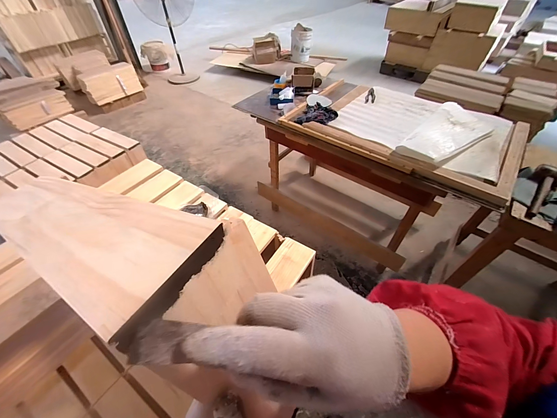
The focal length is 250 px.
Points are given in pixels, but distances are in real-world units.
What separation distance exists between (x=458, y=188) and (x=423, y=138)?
0.257 m

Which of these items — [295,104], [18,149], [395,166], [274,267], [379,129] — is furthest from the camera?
[18,149]

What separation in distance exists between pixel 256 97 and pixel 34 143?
1.556 meters

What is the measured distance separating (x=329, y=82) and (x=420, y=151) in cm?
88.0

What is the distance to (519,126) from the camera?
4.081 ft

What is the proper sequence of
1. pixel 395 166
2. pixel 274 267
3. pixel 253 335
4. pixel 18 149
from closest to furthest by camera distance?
1. pixel 253 335
2. pixel 274 267
3. pixel 395 166
4. pixel 18 149

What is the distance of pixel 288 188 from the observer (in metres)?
2.185

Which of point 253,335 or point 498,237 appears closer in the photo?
point 253,335

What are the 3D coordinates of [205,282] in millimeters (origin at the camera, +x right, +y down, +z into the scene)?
(-54, 54, 185)

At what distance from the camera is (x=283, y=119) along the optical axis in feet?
4.337

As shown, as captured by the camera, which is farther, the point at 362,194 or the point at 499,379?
the point at 362,194

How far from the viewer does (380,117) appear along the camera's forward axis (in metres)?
1.314

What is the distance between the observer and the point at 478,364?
0.192 metres

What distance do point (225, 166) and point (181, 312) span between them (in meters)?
2.202

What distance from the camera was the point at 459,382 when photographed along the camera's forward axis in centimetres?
19.2

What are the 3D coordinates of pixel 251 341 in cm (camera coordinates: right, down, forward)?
(-1.5, 7.3, 13.8)

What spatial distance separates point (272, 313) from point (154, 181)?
0.893m

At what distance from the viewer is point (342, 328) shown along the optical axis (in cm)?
15.1

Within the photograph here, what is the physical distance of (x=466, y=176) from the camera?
0.933m

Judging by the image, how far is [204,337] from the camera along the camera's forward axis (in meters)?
0.144

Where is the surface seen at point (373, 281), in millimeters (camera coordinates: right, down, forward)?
(564, 432, 1492)

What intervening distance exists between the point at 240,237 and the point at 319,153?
1944 mm

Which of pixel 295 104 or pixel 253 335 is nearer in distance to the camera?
pixel 253 335
